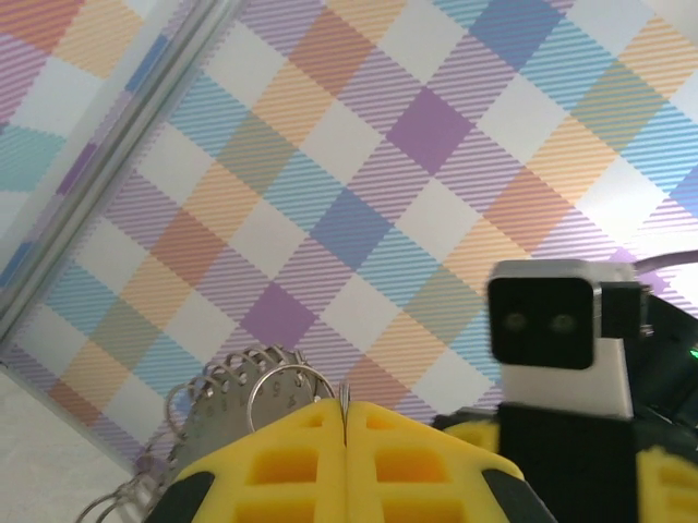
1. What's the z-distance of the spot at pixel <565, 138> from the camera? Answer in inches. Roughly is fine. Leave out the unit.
23
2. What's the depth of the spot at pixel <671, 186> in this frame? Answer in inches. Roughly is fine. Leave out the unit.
23
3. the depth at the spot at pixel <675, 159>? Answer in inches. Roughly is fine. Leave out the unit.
22
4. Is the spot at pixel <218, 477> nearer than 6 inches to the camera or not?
yes
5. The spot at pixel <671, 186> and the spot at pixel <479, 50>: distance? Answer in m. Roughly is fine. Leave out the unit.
0.32
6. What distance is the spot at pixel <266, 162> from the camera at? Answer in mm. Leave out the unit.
621
